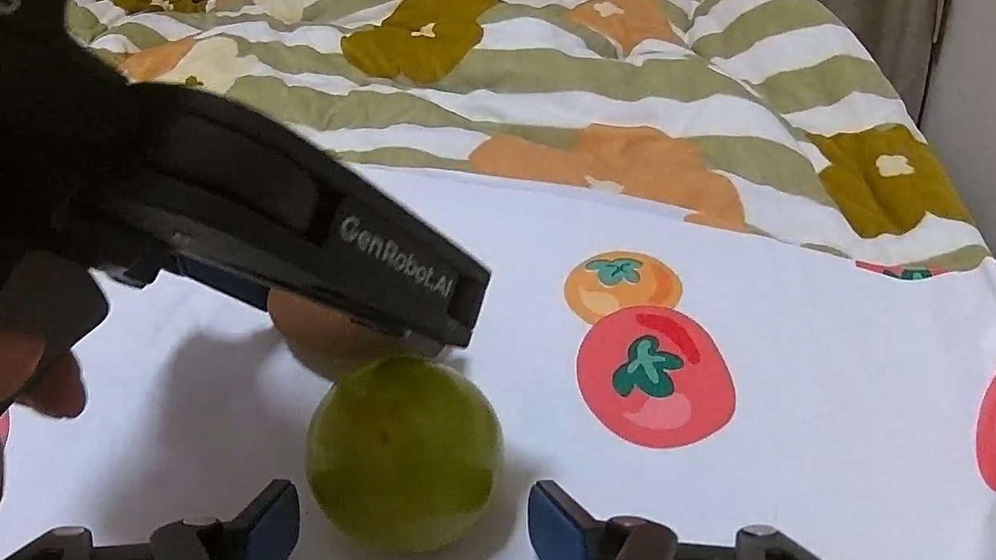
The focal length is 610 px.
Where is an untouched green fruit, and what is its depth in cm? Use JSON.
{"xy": [403, 451], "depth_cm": 14.0}
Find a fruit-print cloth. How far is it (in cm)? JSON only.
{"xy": [817, 459], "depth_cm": 16.9}
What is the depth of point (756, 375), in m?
0.195
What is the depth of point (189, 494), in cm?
19.6
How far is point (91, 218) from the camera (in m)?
0.086
